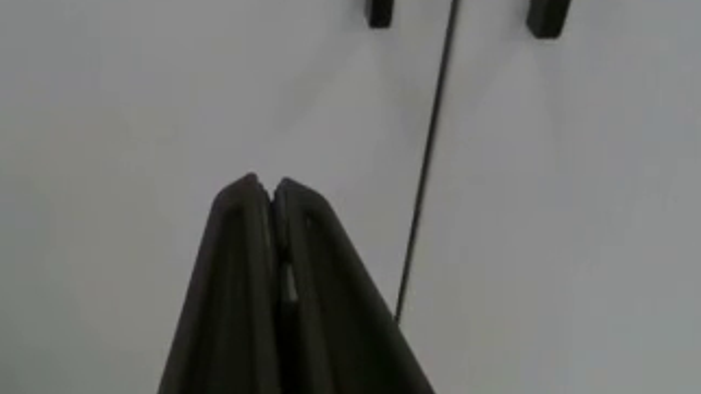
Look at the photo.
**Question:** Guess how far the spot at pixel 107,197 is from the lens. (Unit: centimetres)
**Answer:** 41.8 cm

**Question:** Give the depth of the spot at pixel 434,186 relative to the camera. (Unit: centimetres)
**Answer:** 42.9 cm

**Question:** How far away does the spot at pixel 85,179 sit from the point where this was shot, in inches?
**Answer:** 16.1 in

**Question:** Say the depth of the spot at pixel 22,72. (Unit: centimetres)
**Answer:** 36.7 cm

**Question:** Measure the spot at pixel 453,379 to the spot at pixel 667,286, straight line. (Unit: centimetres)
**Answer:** 15.1 cm

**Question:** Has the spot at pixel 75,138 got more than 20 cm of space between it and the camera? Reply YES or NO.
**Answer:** YES

